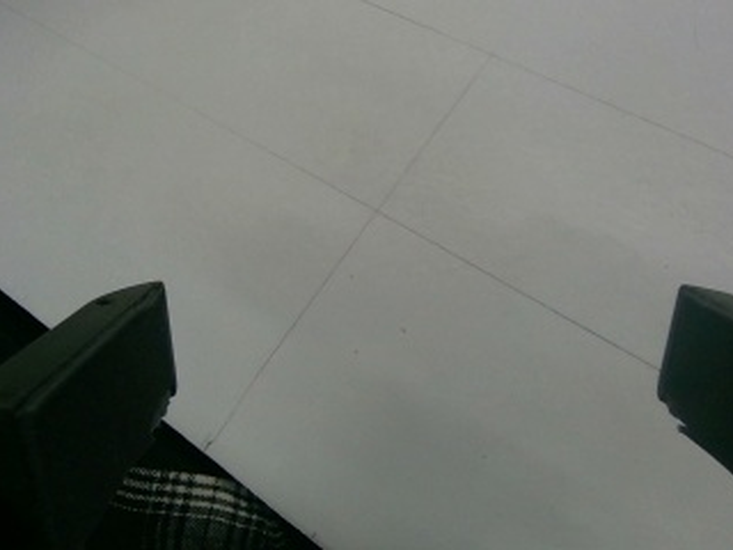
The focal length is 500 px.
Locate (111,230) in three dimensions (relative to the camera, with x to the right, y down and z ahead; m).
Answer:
(-0.108, -0.019, 0.209)

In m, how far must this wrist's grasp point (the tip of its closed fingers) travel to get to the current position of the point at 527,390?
0.08

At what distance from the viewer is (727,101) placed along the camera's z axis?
8.03 inches

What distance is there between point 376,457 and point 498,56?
0.583 feet

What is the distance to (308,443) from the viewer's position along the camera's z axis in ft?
0.57

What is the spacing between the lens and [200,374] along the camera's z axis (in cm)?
18.5

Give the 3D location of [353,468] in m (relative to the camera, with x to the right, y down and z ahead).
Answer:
(-0.004, 0.066, 0.169)

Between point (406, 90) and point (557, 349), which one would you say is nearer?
point (557, 349)

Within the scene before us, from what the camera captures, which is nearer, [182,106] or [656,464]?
[656,464]

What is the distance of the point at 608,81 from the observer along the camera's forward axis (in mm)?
213

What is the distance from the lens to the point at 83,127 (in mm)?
230

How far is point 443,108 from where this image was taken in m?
0.21

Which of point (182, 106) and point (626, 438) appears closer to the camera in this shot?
point (626, 438)

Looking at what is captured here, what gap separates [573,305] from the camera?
0.18 m

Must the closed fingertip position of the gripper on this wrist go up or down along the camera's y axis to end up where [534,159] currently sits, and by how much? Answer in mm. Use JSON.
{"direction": "up", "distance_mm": 54}

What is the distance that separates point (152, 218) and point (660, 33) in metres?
0.24

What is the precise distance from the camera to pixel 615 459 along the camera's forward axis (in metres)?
0.16

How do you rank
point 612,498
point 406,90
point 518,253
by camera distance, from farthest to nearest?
point 406,90, point 518,253, point 612,498

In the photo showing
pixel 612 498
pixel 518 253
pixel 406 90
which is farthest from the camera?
pixel 406 90

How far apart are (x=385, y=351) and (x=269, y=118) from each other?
0.12 m

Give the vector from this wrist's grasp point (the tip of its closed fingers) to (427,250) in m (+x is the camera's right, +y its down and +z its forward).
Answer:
(0.014, -0.016, 0.081)

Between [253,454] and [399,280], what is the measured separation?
0.268 feet

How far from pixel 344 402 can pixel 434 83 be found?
0.14 m

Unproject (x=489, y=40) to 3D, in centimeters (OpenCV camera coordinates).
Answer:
(5.6, -10.7, 22.6)

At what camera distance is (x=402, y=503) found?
16.4 centimetres

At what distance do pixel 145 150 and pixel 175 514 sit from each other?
15.1cm

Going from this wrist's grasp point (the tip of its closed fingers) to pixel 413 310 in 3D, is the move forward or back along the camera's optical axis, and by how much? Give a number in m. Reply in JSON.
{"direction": "forward", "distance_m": 0.073}
